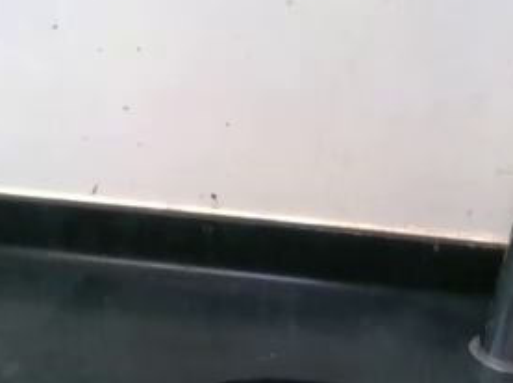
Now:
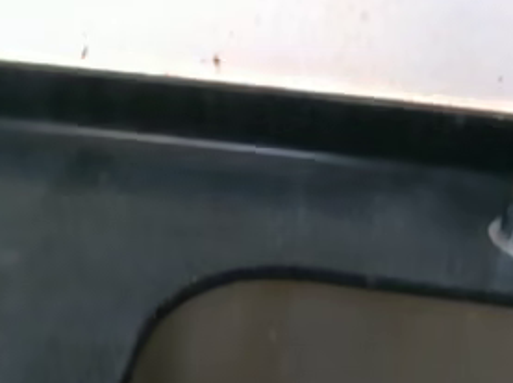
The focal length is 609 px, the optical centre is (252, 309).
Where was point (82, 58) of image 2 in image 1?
[92, 194]
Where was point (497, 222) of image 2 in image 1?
[476, 339]
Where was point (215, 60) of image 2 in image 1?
[213, 196]
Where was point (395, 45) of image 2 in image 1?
[373, 184]
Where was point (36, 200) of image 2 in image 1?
[42, 318]
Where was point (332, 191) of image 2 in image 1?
[321, 312]
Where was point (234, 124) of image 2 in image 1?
[229, 253]
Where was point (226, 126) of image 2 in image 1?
[222, 255]
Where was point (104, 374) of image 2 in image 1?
out of view
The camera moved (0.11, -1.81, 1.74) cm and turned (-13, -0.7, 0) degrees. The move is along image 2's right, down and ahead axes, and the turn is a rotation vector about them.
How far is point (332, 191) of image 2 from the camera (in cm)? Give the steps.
Match in image 1: (321, 312)
Lens distortion: small
Without the rotation = (321, 312) rotated by (13, 0.7, 0) degrees = (330, 171)
Parallax in y = 171 - 191 = -20 px
Pixels from centre = 171 - 309 = -138 px
Depth = (focal length · move down - pixels from centre · move ahead) / parallax = (609 · (-1.81) - (-138) · 1.74) / (-20) = (-1102.29 - (-240.12)) / (-20) = -862.17 / (-20) = 43.1 cm
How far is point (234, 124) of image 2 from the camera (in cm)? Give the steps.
Match in image 1: (229, 253)
Lens distortion: small
Without the rotation = (229, 253) rotated by (13, 0.7, 0) degrees = (236, 108)
Parallax in y = 108 - 124 = -16 px
Pixels from centre = 108 - 309 = -201 px
Depth = (focal length · move down - pixels from centre · move ahead) / parallax = (609 · (-1.81) - (-201) · 1.74) / (-16) = (-1102.29 - (-349.74)) / (-16) = -752.55 / (-16) = 47.0 cm
